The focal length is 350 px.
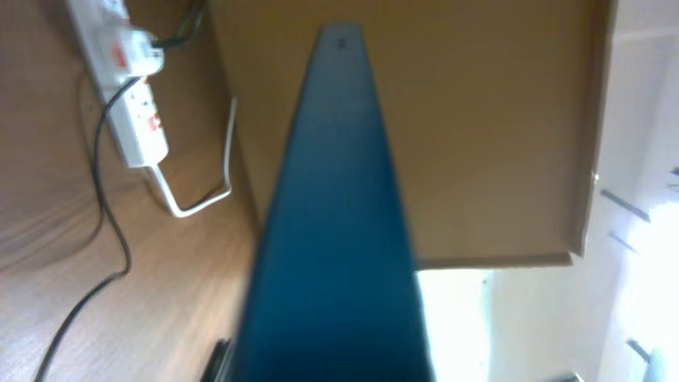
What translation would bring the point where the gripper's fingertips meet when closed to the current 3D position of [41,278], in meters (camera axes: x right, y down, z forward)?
(-0.247, 0.038, 0.188)

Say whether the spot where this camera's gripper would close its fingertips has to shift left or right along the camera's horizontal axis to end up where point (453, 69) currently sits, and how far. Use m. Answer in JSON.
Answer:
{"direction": "right", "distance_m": 0.233}

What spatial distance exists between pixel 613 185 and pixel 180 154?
8.678 ft

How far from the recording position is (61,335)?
296 mm

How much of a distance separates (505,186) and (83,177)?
2.555 ft

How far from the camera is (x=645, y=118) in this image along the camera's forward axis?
2.071 metres

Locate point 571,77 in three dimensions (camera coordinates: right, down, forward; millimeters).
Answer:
(472, -233, 698)

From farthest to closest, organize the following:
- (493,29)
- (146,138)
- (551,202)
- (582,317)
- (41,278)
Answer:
(582,317), (551,202), (493,29), (146,138), (41,278)

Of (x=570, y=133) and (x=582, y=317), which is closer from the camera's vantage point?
(x=570, y=133)

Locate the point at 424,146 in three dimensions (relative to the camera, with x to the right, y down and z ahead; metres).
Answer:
(0.188, -0.100, 0.768)

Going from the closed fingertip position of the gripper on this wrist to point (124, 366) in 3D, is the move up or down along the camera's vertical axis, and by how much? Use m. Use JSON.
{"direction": "down", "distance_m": 0.153}

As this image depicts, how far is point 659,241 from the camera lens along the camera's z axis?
222.5 cm

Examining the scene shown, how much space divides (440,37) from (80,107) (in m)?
0.618

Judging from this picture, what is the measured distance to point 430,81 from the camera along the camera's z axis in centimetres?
71.6

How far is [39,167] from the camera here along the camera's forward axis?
292 mm

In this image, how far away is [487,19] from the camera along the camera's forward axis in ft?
2.199

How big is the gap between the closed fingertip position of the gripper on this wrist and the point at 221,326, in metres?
0.588

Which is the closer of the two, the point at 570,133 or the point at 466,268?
the point at 570,133

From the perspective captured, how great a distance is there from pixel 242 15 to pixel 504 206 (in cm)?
72.0

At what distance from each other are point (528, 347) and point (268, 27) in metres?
3.235

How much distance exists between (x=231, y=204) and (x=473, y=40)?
591 mm

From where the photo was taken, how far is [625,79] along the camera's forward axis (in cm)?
200.3

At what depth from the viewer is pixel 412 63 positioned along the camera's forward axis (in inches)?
27.80

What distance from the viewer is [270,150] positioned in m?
0.808

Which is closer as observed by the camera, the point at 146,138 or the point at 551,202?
the point at 146,138

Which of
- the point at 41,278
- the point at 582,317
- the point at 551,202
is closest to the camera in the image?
the point at 41,278

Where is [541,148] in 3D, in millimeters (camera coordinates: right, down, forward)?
(441, -97, 751)
